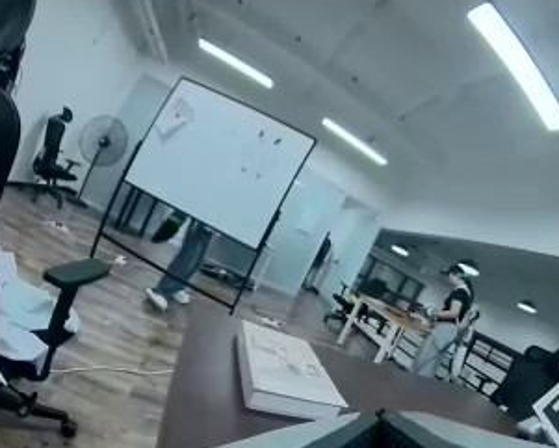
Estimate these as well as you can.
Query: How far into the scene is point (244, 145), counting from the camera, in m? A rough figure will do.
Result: 2.07 m
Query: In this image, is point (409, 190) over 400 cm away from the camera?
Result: yes
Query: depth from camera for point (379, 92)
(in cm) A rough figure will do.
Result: 412 cm
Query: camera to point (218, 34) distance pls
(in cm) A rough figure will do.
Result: 473 cm
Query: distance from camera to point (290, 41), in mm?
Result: 4171 mm
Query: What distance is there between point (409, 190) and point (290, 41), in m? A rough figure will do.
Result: 3.47 m
